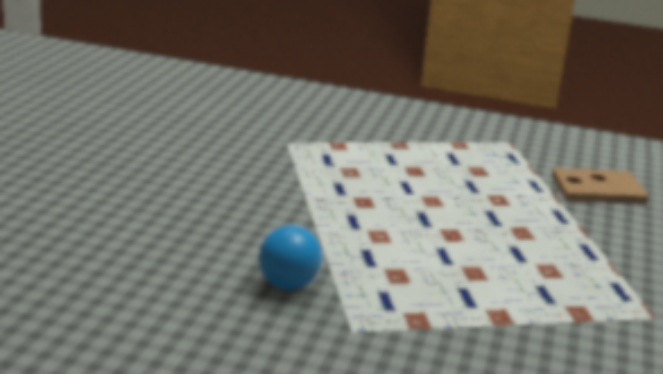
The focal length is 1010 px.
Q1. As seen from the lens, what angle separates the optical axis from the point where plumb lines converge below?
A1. 64°

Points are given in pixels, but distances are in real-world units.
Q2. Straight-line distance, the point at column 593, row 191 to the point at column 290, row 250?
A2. 12 in

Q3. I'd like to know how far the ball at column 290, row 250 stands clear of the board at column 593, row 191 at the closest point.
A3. 10 in

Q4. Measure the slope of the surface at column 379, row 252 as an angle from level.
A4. 0°

